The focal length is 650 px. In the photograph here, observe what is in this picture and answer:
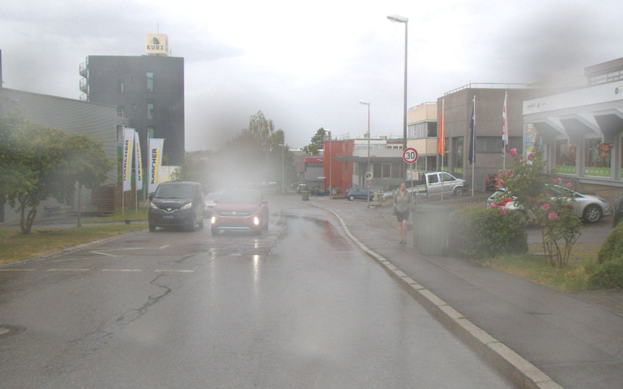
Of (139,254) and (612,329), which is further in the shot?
(139,254)

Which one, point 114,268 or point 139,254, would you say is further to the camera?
point 139,254

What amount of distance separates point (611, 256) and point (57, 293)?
8453 millimetres

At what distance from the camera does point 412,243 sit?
59.0 ft

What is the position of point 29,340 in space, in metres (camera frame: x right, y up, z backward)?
(-2.89, -1.42, -6.66)

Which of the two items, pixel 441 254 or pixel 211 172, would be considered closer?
pixel 441 254

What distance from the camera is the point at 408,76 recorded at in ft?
81.3

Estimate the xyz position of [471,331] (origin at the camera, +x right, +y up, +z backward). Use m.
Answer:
(1.69, -1.38, -6.84)

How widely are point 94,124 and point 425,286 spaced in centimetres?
4388

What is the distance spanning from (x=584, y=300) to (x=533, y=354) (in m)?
3.11

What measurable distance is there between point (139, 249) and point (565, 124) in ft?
76.8

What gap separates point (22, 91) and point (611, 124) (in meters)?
33.2

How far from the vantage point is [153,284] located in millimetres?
10617

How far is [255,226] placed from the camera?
2272cm

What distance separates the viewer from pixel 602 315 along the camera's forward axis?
728cm

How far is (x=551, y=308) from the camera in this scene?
7.69m

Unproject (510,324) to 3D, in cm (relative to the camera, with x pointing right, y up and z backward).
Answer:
(213, -132, -690)

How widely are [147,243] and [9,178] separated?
528 centimetres

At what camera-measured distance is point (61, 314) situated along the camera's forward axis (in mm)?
8037

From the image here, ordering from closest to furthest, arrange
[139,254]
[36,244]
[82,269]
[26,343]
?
[26,343] → [82,269] → [139,254] → [36,244]

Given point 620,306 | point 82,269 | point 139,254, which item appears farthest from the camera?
point 139,254

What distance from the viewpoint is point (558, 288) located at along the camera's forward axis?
908 centimetres

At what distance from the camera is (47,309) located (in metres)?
8.47
